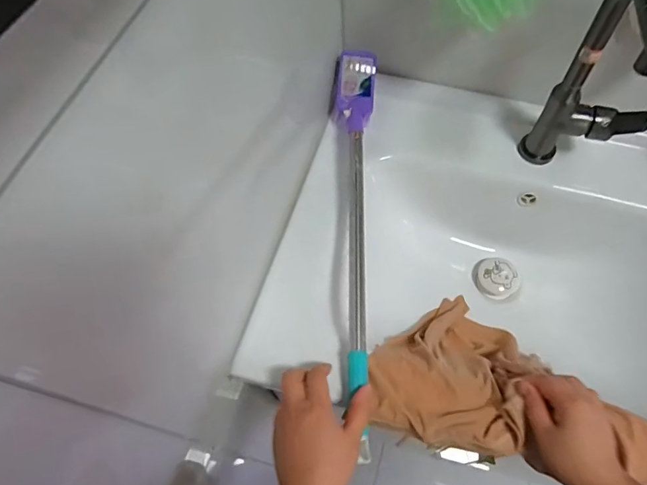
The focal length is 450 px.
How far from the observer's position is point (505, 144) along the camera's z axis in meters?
0.650

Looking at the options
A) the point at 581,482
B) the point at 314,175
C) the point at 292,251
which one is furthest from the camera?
the point at 314,175

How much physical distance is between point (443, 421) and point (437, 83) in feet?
1.620

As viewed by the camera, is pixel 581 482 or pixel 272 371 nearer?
pixel 581 482

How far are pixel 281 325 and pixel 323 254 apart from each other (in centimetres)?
10.6

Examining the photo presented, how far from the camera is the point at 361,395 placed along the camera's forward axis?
17.06 inches

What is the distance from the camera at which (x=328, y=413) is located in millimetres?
410

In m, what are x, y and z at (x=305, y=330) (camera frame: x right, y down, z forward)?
(-0.020, 0.105, 0.528)

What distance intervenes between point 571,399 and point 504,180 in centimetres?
35.0

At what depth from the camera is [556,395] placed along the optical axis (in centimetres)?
42.0

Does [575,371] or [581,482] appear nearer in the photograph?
[581,482]

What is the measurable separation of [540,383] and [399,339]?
189 millimetres

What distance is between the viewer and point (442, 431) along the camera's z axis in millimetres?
453

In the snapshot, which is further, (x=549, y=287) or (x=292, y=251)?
(x=549, y=287)

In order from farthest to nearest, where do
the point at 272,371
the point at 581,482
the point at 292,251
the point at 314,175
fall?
the point at 314,175
the point at 292,251
the point at 272,371
the point at 581,482

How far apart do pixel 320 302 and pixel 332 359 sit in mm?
75

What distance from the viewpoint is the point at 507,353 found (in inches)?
22.92

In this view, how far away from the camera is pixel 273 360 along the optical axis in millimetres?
503

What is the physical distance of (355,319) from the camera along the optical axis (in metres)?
0.496

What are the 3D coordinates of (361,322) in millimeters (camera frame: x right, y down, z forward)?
(43, 91, 495)

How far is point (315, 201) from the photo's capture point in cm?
60.6

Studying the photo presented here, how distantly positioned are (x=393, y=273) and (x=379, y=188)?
126 millimetres

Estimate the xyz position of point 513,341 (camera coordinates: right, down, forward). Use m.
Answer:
(0.268, 0.141, 0.600)
